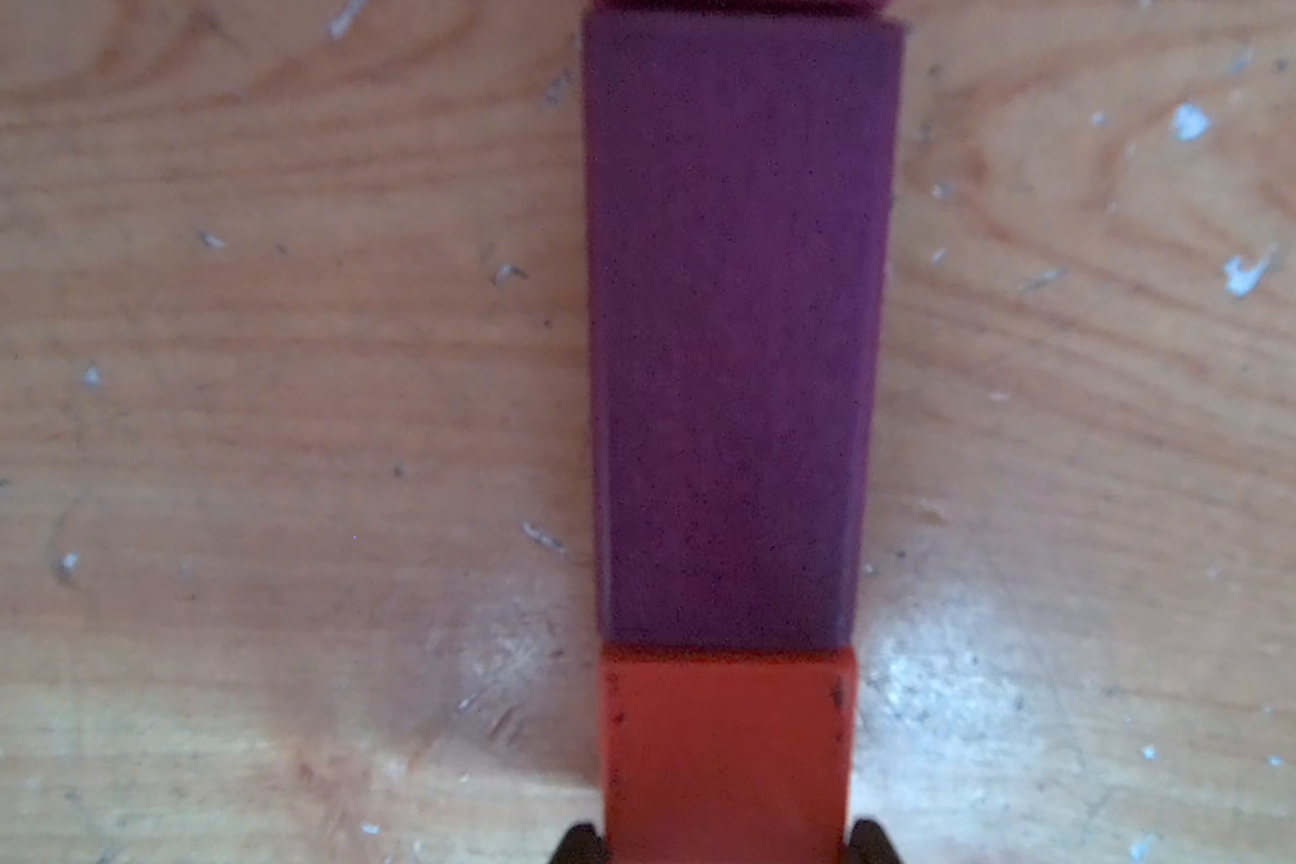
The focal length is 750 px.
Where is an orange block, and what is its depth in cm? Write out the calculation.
Pixel: (727, 730)
Endpoints: (611, 861), (839, 863)
Apparent span = √((839 - 611)² + (863 - 861)²) = 228 px
Physical span ≈ 2.7 cm
Distance from the camera = focal length × physical span / apparent span = 750 × 2.7 / 228 = 8.9 cm
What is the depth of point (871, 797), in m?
0.106
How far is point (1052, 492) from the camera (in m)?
0.094
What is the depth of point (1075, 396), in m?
0.091
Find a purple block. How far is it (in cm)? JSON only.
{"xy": [727, 415], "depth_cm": 7.5}
